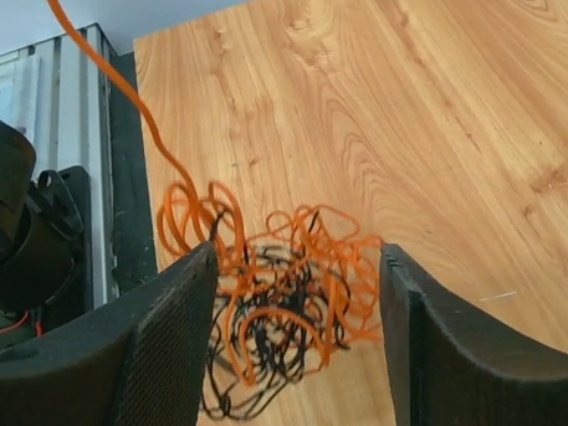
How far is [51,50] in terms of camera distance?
581mm

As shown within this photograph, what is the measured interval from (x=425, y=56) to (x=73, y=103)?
33.4cm

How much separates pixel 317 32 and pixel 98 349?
46.7 centimetres

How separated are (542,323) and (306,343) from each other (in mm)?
142

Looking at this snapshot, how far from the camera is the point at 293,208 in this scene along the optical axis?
1.302ft

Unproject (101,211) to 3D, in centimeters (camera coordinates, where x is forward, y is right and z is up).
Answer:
(44.0, -14.6, 0.2)

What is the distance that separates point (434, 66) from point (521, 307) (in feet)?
0.725

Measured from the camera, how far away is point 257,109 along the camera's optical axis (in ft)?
1.514

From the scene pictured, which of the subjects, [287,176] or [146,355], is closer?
[146,355]

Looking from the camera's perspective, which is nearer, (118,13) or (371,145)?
(371,145)

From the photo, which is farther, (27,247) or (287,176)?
(287,176)

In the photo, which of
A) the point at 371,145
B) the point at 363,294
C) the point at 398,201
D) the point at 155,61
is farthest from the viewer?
the point at 155,61

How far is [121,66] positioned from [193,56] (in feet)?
0.317

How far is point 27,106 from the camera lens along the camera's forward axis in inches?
20.97

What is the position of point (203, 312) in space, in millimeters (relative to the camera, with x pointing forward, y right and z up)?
(110, -16, -20)

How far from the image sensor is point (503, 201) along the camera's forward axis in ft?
1.172

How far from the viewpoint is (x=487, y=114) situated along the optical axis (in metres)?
0.399

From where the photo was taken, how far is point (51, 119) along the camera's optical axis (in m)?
0.518

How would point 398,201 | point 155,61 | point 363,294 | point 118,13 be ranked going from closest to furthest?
point 363,294
point 398,201
point 155,61
point 118,13

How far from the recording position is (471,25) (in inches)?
17.95

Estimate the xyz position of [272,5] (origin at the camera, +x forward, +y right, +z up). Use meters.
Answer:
(0.540, -0.011, 0.213)

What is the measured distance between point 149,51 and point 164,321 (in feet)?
1.633

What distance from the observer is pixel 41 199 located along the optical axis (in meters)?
0.379
